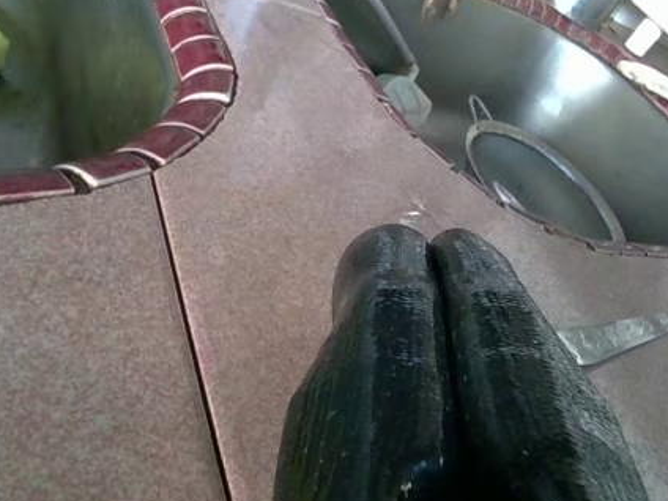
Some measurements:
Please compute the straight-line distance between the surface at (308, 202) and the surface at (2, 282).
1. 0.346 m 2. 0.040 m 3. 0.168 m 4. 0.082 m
4.
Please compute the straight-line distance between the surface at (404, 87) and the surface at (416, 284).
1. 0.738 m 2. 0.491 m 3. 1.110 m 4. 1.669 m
2.
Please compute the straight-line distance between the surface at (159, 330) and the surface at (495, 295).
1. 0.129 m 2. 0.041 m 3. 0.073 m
3.
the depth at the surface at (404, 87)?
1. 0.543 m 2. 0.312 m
1.
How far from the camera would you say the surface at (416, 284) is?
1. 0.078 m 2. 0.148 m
1.
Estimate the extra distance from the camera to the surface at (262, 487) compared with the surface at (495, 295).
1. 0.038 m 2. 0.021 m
1.
